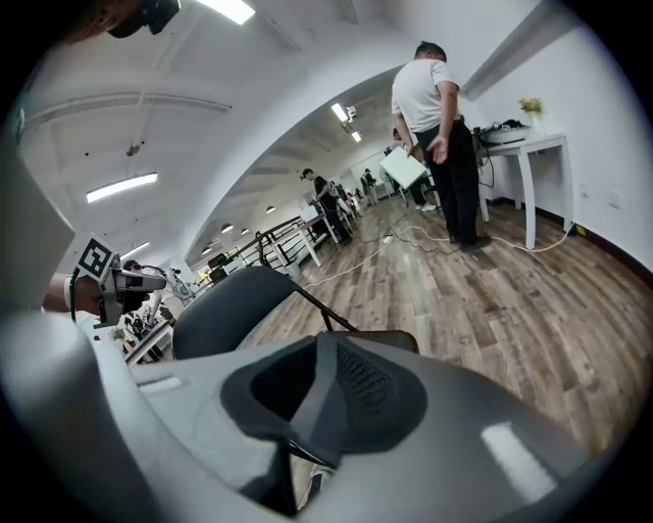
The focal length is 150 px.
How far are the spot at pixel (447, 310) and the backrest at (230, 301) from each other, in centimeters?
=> 110.8
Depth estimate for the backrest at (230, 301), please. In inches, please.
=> 16.7
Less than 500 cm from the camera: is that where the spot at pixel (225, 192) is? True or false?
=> true
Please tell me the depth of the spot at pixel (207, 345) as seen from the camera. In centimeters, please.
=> 33.0
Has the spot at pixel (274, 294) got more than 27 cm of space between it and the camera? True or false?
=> true
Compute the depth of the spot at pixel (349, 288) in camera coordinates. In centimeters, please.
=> 159.6
